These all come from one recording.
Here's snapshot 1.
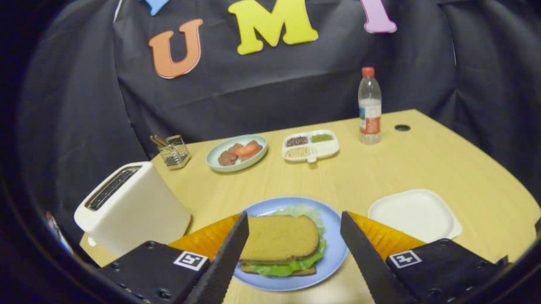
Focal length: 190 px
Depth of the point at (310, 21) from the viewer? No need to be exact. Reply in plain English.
The depth is 60cm.

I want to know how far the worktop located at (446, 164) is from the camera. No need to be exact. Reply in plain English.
It's 30cm away.

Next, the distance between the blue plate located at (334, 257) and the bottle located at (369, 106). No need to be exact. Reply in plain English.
It comes to 42cm.

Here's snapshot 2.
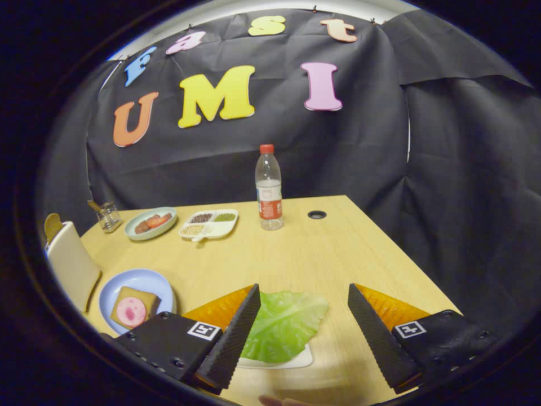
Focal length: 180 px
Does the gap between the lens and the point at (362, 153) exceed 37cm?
Yes.

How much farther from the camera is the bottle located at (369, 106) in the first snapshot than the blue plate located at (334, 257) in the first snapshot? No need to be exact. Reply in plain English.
22cm more distance.

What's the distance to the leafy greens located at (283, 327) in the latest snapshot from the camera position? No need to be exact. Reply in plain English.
Estimated at 19cm.

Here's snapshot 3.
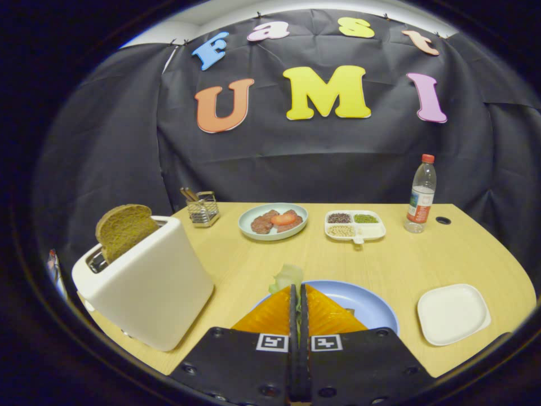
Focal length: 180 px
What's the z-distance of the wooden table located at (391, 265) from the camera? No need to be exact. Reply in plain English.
The depth is 29cm.

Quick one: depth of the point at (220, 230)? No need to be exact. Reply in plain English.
Roughly 54cm.

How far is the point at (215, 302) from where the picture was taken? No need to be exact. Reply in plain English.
The depth is 26cm.

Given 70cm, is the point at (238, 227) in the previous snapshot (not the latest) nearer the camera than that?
Yes.

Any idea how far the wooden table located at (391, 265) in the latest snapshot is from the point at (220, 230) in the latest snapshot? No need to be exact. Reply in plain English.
Estimated: 48cm.

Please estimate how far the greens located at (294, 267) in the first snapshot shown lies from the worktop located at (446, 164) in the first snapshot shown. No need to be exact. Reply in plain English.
Roughly 42cm in a straight line.

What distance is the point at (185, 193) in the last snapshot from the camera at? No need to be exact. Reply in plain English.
Looks like 47cm.

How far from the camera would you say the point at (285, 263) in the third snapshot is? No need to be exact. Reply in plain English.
About 36cm.

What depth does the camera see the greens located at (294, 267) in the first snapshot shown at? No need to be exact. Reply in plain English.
That's 21cm.

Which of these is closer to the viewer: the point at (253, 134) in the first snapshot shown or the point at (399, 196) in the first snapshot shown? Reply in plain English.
That's the point at (399, 196) in the first snapshot shown.

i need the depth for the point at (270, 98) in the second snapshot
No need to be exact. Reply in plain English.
The depth is 66cm.

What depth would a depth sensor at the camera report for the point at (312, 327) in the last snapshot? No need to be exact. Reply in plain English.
It's 7cm away.

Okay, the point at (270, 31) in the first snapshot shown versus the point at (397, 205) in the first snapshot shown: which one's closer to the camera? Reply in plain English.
The point at (397, 205) in the first snapshot shown, I think.

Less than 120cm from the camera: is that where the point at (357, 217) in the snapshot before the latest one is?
Yes.

